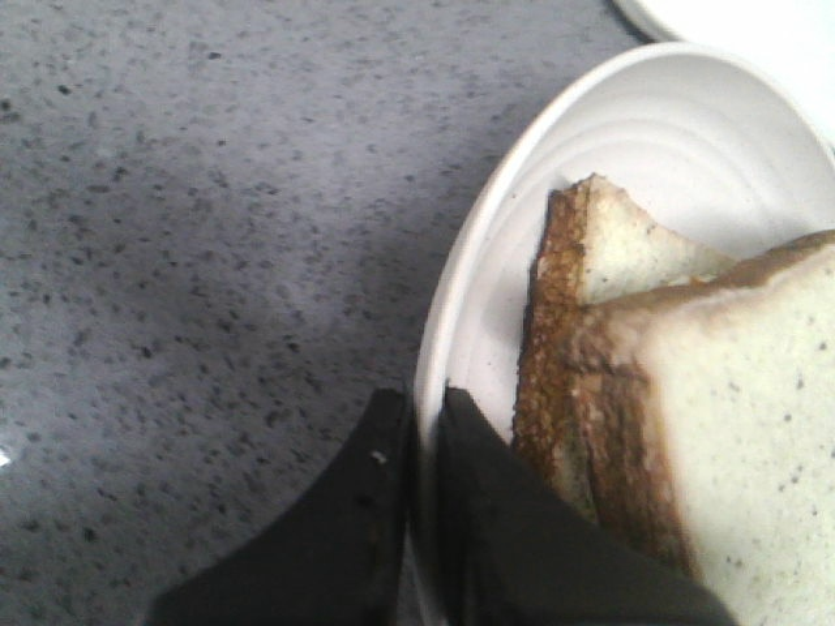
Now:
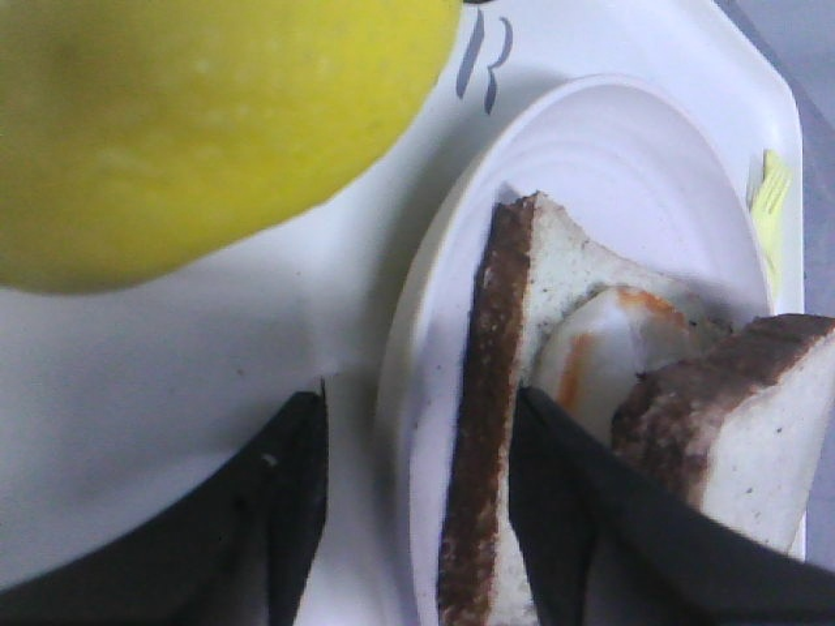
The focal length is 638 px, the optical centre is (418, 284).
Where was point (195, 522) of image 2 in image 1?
on the gripper
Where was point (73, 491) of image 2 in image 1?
out of view
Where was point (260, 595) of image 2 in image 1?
on the gripper
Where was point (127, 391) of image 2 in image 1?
out of view
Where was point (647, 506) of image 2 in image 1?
on the gripper
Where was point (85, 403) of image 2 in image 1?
out of view
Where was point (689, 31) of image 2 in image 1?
out of view
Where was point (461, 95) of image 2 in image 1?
out of view
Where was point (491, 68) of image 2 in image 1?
out of view
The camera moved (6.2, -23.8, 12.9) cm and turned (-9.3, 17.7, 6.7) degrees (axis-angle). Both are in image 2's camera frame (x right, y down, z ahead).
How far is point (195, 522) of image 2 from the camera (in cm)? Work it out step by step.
In image 1: it moves with the camera, so can't triangulate
Depth by eye ≈ 7.4 cm
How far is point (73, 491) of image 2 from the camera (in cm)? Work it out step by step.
In image 1: out of view, so can't triangulate
Depth by eye ≈ 10.7 cm
